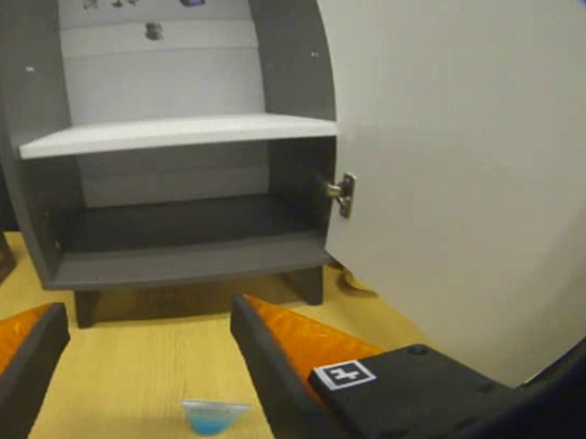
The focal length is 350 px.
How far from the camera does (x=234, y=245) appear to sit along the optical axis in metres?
0.551

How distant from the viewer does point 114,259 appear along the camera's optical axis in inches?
17.71

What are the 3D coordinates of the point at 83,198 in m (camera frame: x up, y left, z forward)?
(0.045, 0.425, 0.624)

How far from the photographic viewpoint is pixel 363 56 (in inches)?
14.50

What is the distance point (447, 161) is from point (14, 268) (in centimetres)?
78.7

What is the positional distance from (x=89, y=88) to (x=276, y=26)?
0.396 m

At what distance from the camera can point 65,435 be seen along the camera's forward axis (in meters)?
0.264

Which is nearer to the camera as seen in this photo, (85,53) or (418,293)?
(418,293)

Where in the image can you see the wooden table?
(139, 389)

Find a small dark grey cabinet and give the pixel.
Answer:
(160, 78)

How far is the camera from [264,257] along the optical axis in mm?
520

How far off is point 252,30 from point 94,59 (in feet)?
1.115

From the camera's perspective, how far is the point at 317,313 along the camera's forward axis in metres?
0.581

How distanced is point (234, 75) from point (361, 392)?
0.717 metres

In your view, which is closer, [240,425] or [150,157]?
[240,425]

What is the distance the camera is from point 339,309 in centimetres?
59.2

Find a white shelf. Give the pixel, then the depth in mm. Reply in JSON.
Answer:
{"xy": [176, 133], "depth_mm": 393}

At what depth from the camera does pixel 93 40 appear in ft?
1.689

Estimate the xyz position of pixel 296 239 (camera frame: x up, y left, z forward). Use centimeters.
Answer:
(-3.8, -0.6, 59.5)

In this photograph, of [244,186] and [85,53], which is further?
[244,186]
